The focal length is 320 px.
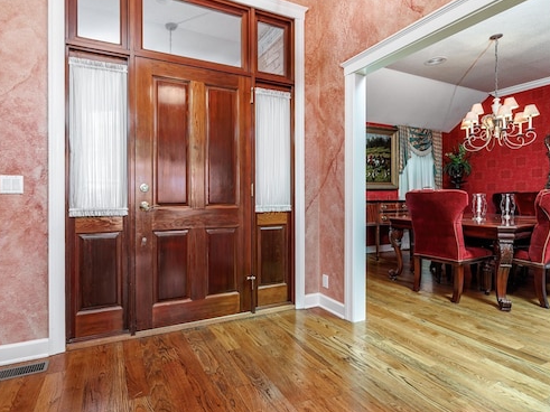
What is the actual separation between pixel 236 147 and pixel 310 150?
29.1 inches

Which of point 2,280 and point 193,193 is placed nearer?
point 2,280

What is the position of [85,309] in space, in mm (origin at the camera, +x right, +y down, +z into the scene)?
(-1352, 736, 2232)

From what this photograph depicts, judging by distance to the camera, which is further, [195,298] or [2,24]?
[195,298]

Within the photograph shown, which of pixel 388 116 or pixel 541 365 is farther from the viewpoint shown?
pixel 388 116

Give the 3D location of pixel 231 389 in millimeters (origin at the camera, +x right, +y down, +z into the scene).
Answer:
(-244, 994, 1769)

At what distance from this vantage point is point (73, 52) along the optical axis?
7.04ft

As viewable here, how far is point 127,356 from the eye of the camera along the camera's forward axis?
208 cm

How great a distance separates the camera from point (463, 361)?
7.08 feet

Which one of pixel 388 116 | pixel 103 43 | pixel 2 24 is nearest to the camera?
pixel 2 24

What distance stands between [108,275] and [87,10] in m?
1.92

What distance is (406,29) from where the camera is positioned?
2.19 meters

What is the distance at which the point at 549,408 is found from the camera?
1.70m

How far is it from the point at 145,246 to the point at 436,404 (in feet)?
6.68

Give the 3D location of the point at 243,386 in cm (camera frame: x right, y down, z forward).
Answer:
(-18, 99, 179)

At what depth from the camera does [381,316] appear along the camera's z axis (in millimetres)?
2891

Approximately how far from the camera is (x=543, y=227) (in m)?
3.06

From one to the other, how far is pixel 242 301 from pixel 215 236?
624 millimetres

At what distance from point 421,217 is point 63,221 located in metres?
3.24

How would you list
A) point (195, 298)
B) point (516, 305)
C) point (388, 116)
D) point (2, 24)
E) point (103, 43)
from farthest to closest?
point (388, 116), point (516, 305), point (195, 298), point (103, 43), point (2, 24)

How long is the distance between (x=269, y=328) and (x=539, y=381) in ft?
5.43

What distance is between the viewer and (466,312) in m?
3.01

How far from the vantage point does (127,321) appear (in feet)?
7.75
